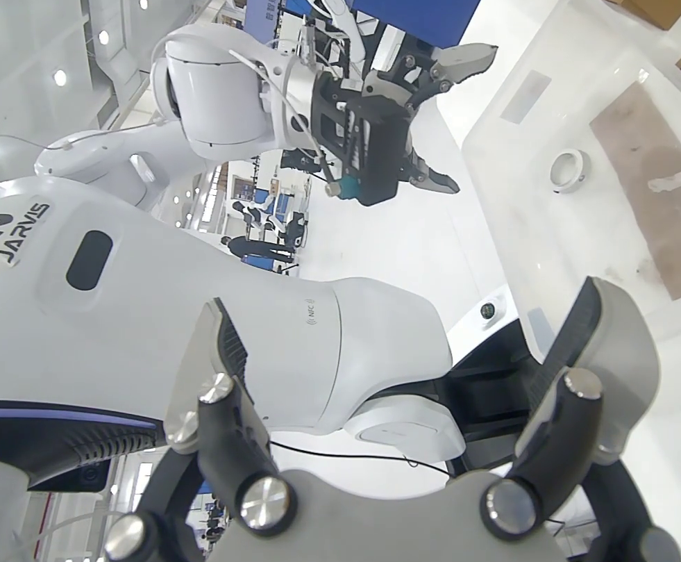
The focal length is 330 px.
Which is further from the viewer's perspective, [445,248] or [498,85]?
[445,248]

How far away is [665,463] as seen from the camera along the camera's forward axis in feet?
0.764

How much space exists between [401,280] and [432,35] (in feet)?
4.185

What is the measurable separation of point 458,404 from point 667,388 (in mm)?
645

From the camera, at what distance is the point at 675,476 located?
0.225 meters

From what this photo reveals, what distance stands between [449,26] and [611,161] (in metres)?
1.307

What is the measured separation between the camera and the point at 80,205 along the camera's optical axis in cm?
34.2

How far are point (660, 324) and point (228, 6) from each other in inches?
279.57

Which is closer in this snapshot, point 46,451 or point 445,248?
point 46,451

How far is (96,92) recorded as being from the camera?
438.7 centimetres

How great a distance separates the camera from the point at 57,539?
3.374 metres

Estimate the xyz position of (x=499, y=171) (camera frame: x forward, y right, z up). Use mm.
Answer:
(414, 213, 144)

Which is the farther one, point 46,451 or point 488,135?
point 488,135

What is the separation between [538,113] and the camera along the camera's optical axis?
363mm

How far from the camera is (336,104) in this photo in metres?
0.268

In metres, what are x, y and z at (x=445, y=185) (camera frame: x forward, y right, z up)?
(0.346, 0.116, 0.102)

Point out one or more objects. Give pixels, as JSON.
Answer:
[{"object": "ring", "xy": [568, 170]}]

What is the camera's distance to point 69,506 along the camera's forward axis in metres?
3.410
